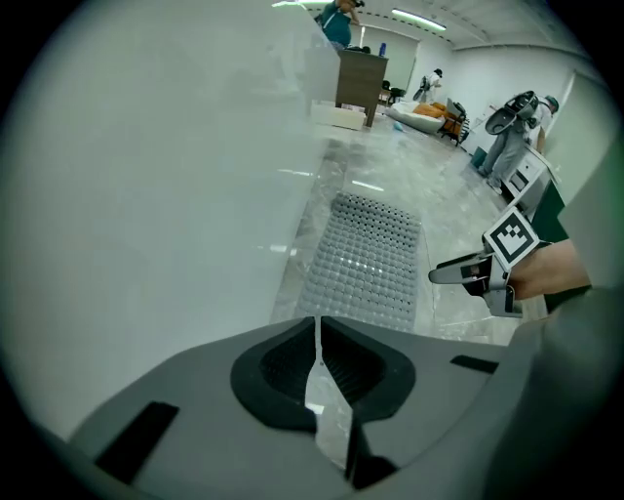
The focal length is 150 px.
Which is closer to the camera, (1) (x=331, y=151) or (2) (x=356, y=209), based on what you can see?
(2) (x=356, y=209)

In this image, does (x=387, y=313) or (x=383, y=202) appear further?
(x=383, y=202)

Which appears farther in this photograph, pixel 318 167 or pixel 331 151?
pixel 331 151

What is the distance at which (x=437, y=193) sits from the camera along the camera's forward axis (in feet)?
2.481

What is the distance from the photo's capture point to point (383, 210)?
57.2 centimetres

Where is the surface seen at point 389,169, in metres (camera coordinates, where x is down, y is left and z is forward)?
(-0.496, -0.485, 0.825)

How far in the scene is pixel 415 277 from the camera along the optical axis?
1.506 ft

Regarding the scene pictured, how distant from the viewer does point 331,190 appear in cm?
65.5

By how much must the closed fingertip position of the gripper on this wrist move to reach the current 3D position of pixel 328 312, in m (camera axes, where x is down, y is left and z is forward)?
(0.129, -0.032, 0.283)

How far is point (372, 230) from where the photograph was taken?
1.801 feet

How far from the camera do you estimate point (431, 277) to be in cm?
24.3

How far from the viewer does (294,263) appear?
0.464 meters

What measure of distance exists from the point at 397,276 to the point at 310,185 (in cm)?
49.6

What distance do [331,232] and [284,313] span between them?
31.5 centimetres

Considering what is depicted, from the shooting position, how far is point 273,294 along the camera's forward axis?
386mm

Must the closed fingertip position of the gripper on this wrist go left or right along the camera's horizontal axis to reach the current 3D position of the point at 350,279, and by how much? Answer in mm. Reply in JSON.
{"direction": "right", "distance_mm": 106}

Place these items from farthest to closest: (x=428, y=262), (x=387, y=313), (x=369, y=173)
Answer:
(x=369, y=173), (x=428, y=262), (x=387, y=313)

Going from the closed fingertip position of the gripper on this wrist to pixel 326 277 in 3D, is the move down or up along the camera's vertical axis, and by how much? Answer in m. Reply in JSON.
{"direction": "down", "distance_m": 0.041}

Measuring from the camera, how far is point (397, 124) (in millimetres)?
1463

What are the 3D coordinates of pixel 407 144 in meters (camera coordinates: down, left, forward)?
(-1.055, -0.957, 1.191)

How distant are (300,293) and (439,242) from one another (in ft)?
2.089

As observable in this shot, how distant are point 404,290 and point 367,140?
4.105 ft

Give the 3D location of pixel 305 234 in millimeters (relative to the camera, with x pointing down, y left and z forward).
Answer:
(-43, 28, 522)

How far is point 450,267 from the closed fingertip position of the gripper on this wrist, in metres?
0.259

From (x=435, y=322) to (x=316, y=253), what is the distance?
18.49 inches

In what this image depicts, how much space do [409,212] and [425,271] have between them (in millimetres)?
304

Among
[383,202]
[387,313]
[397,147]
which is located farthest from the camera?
[397,147]
